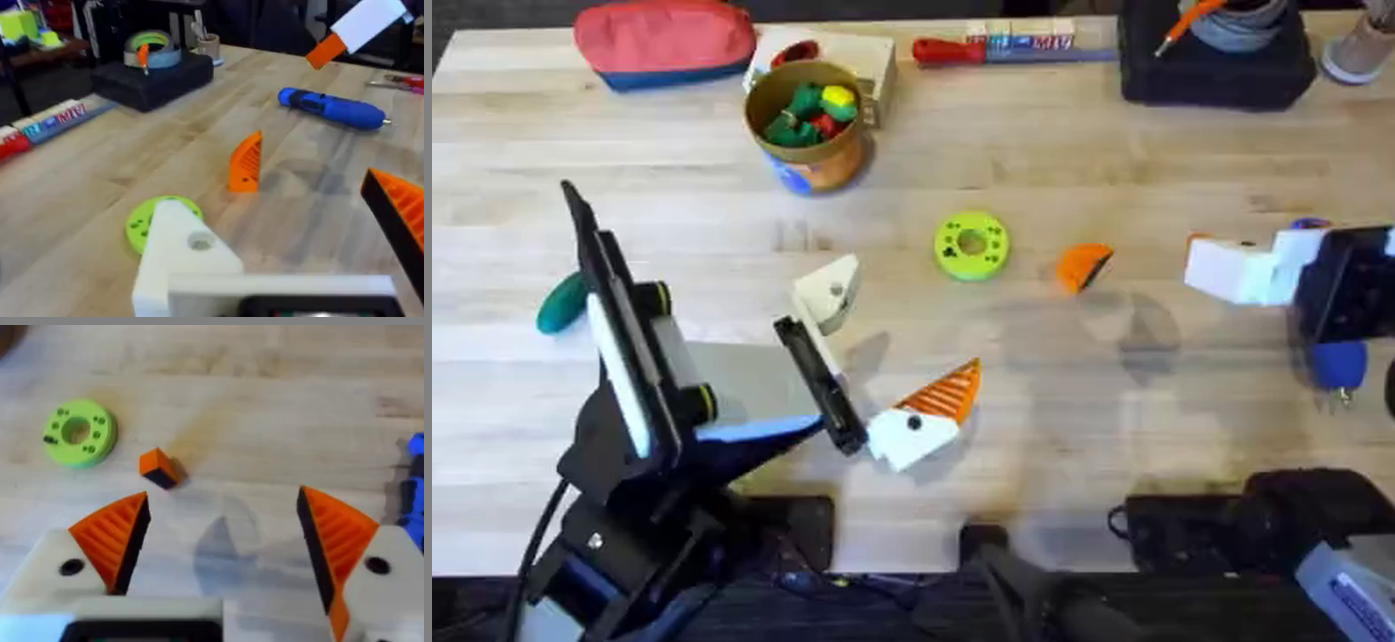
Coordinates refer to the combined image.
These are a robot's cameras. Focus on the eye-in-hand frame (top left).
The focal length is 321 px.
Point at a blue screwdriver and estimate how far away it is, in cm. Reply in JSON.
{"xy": [333, 108], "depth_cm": 59.4}
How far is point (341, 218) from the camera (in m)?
0.407
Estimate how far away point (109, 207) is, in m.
0.421
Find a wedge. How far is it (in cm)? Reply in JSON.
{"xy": [245, 163], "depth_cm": 42.2}
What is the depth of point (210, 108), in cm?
67.0
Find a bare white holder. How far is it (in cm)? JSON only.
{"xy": [180, 255], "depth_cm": 10.1}
